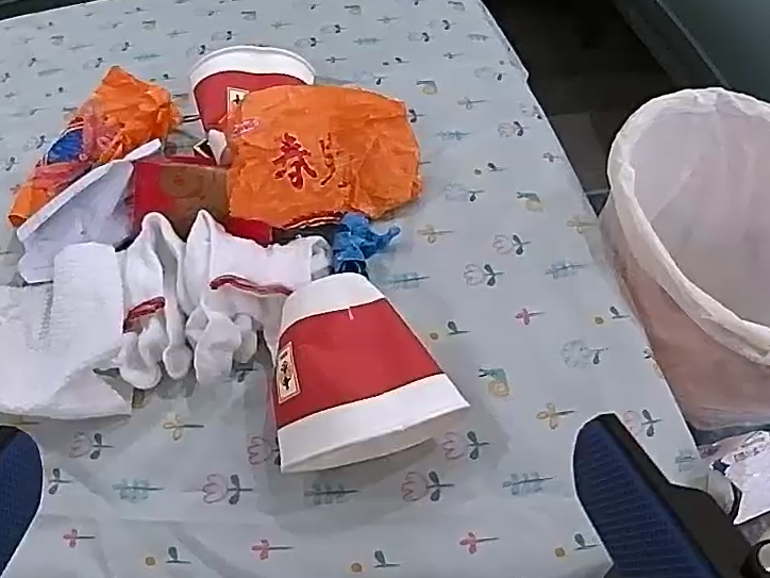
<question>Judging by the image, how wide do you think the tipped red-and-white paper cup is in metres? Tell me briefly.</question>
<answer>Close to 0.077 metres.</answer>
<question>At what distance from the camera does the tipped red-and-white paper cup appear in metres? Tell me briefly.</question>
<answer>Close to 0.296 metres.</answer>
